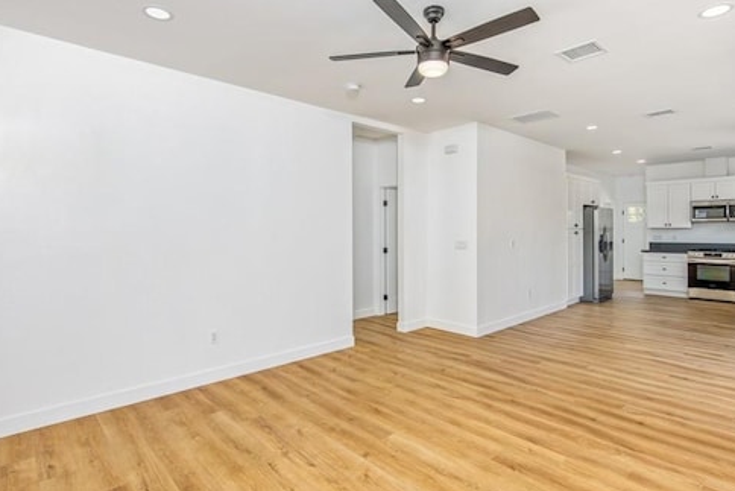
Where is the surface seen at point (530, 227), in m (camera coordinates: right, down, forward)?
(2.61, -0.30, 6.47)

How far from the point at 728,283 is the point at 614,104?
551 centimetres

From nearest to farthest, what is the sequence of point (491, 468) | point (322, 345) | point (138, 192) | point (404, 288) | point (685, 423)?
point (491, 468), point (685, 423), point (138, 192), point (322, 345), point (404, 288)

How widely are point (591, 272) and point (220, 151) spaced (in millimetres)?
7094

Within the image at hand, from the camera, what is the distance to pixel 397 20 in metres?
2.19

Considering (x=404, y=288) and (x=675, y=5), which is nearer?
(x=675, y=5)

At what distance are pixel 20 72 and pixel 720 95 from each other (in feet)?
21.1

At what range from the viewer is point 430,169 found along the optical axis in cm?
609

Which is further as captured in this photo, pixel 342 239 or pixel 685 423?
pixel 342 239

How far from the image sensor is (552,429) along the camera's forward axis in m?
2.97

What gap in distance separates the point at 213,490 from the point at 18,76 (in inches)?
126

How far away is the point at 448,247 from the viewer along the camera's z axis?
588cm

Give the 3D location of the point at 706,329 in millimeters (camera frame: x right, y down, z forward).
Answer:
(4854, 1188, 5744)

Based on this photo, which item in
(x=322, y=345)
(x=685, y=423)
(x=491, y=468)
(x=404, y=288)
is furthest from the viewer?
(x=404, y=288)

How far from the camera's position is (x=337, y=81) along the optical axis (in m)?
3.94

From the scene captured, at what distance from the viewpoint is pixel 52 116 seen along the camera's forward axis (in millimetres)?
3217

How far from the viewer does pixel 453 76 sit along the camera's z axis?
379cm

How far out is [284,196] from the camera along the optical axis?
4.53 metres

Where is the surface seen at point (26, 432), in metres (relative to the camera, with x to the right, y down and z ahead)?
(-2.47, 1.35, 3.09)

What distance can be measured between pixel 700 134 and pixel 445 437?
6.24 metres

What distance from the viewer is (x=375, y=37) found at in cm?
300

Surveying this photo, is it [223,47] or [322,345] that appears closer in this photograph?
[223,47]

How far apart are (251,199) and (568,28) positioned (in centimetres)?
317
